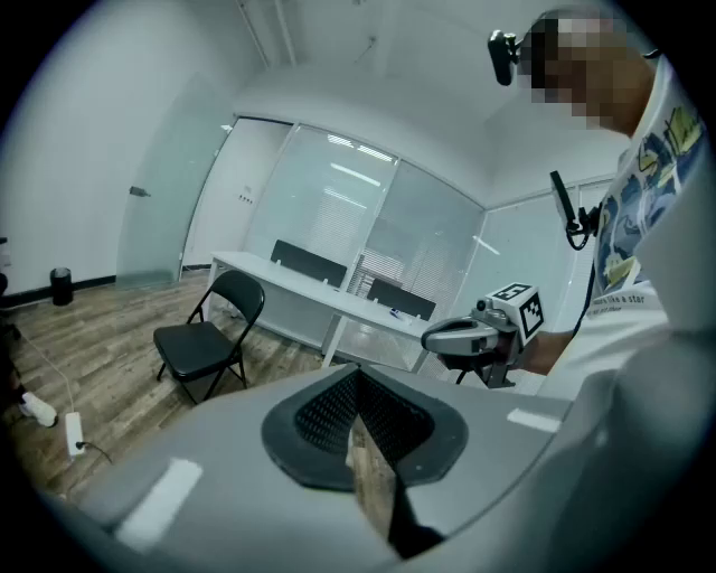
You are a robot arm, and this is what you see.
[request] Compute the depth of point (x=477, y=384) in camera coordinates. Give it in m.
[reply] 1.09 metres.
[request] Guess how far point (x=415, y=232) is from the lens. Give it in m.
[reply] 1.75 metres.
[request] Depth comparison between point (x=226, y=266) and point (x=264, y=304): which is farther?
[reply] Point (x=264, y=304).
